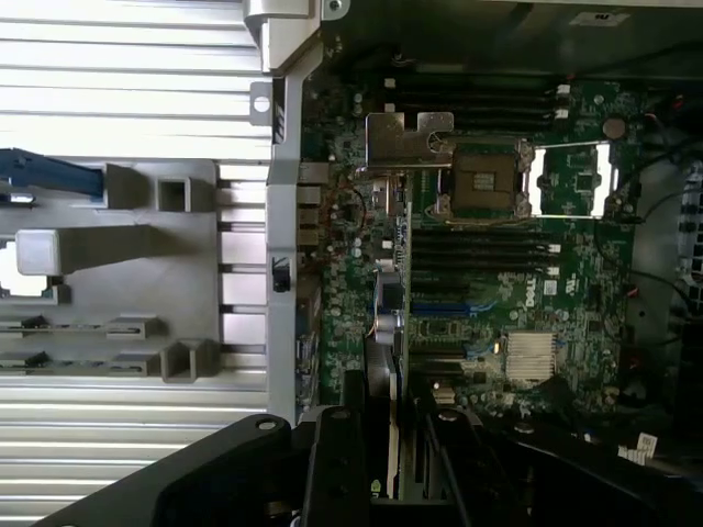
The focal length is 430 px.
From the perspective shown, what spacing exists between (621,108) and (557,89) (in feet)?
0.217

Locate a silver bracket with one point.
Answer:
[409, 137]

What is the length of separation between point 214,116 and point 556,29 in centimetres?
28.6

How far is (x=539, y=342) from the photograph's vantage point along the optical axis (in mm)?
396

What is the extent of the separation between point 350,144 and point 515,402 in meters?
0.283

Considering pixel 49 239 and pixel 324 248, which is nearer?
pixel 49 239

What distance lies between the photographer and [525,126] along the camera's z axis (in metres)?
0.376

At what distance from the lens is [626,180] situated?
0.369m

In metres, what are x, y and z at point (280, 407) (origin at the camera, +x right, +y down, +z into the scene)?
(-0.040, 0.080, 0.247)

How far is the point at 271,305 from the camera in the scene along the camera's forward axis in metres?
0.242

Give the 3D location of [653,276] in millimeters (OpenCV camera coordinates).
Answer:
(266, 7, 376)

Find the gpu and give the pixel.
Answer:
(389, 318)

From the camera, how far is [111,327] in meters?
0.389

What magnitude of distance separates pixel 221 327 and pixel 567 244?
1.089 feet

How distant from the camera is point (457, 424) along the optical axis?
10.6cm

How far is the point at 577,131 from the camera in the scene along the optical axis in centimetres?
37.8

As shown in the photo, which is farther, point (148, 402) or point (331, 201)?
point (148, 402)

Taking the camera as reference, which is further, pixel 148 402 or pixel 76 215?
pixel 148 402

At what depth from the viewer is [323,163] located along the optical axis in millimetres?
379
